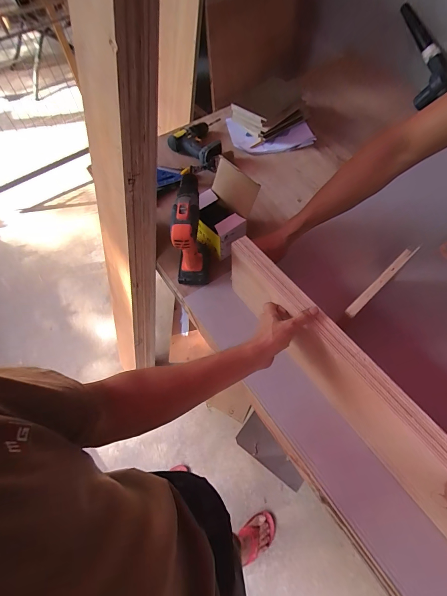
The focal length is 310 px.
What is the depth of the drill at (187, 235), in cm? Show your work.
Endpoints: (184, 172), (201, 285)
Actual size ≈ 27.7 cm
Apparent size = √((201 - 184)² + (285 - 172)²) = 114 px
Depth = focal length · actual size / apparent size = 310 · 27.7 / 114 = 75.3 cm
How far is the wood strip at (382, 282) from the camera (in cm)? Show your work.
Endpoints: (418, 246), (348, 317)
Actual size ≈ 20.5 cm
Apparent size = √((418 - 348)² + (317 - 246)²) = 100 px
Depth = focal length · actual size / apparent size = 310 · 20.5 / 100 = 63.5 cm
